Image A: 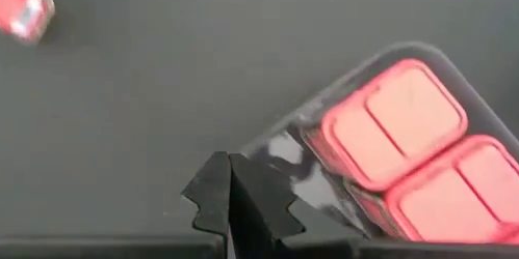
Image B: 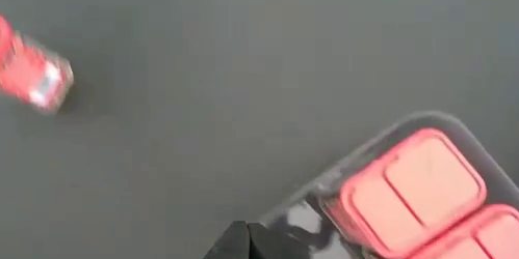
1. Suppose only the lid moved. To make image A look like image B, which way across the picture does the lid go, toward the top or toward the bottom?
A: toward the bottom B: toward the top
A: toward the bottom
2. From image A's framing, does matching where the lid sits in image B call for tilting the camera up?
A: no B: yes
B: yes
